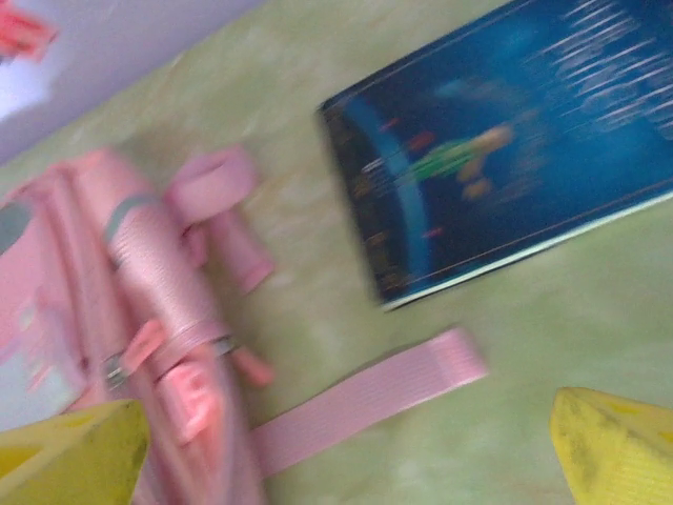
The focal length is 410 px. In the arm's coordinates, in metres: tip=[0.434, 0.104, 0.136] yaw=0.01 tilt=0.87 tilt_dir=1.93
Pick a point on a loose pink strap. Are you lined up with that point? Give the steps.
Loose pink strap: pixel (363, 405)
Spot straight below the gripper: (443, 408)
Error right in the image ≈ -0.041 m
Error up in the image ≈ 0.002 m
Image right, in the arm's axes = (cos(yaw), sin(yaw)) = (cos(0.01), sin(0.01)) = (1.000, 0.010)
Image up, in the arm's axes = (-sin(yaw), cos(yaw)) = (-0.010, 1.000)
Move = error right * image right + error up * image up = -0.041 * (1.000, 0.010) + 0.002 * (-0.010, 1.000) = (-0.041, 0.002) m
Target = tip + move = (0.434, 0.104) + (-0.041, 0.002) = (0.393, 0.106) m
Length of the move = sqrt((-0.041)^2 + 0.002^2) = 0.041 m
Lined up (within 0.02 m)? 0.041 >= 0.02, so no
